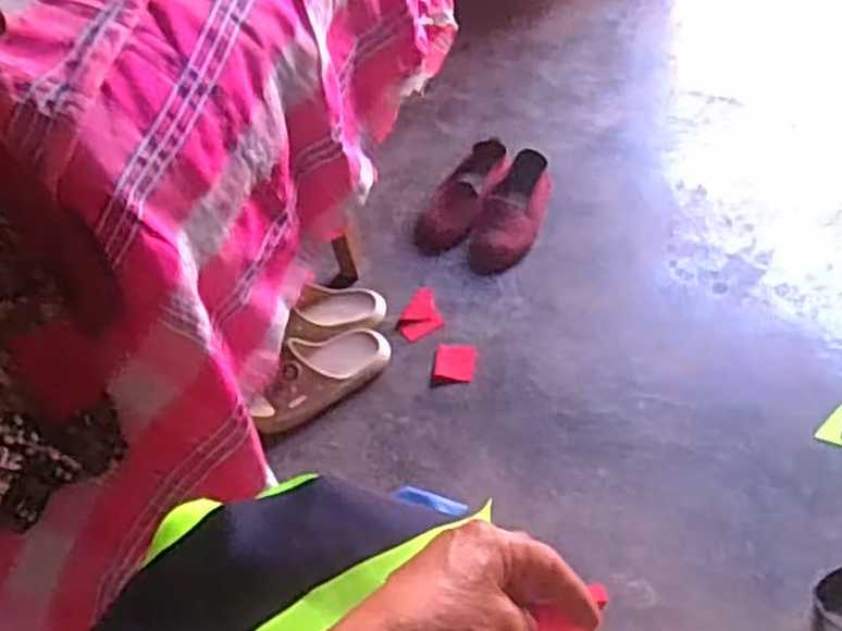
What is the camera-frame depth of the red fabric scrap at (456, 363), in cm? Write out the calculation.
Edges: (433, 363), (476, 363)
Actual size across the view: about 5.6 cm
Apparent size = 476 - 433 = 43 px
Focal length: about 860 px
Depth = focal length * actual size / apparent size = 860 * 5.6 / 43 = 112.0 cm
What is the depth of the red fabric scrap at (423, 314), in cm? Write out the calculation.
Edges: (397, 328), (436, 305)
Actual size across the view: about 6.4 cm
Apparent size = sqrt((436 - 397)^2 + (328 - 305)^2) = 45 px
Depth = focal length * actual size / apparent size = 860 * 6.4 / 45 = 122.3 cm
